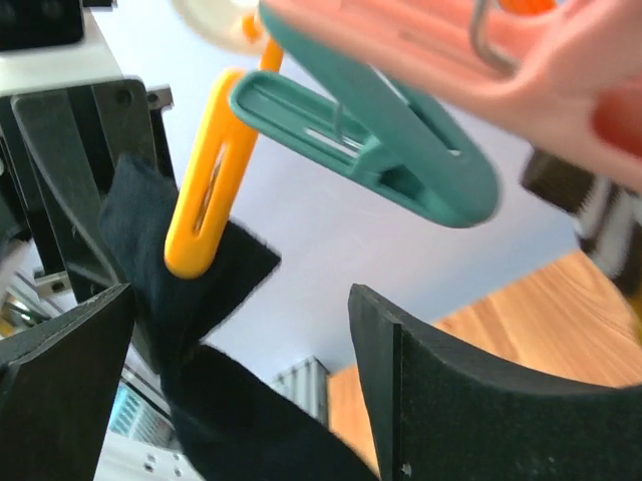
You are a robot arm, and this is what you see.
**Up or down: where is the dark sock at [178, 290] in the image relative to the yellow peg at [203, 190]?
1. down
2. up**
1. down

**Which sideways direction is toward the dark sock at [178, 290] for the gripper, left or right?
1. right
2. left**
2. left

